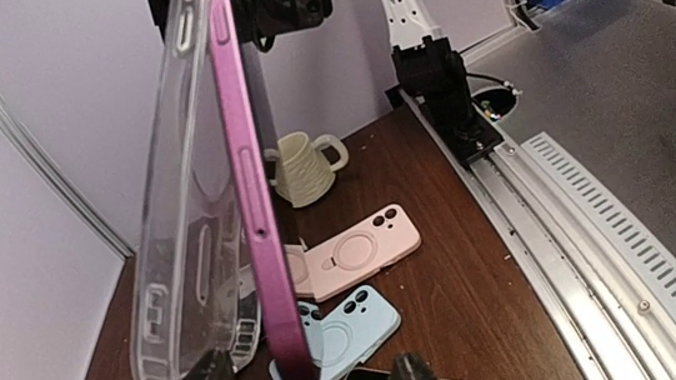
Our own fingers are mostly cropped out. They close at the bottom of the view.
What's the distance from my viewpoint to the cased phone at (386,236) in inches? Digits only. 19.4
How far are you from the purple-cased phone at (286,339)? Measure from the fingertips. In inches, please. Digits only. 1.3
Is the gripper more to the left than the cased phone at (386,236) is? Yes.
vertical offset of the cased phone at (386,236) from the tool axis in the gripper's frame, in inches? down by 8.1
